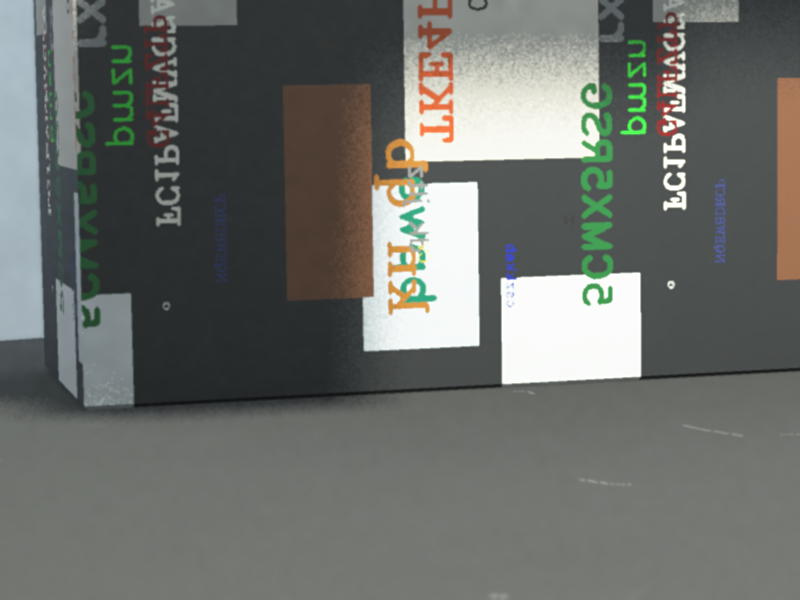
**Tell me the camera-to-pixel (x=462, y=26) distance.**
approximately 39.1 cm

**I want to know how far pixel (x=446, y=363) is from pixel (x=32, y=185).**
approximately 259.2 cm

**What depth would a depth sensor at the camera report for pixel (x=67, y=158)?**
approximately 38.7 cm

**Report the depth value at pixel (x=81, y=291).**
approximately 37.7 cm

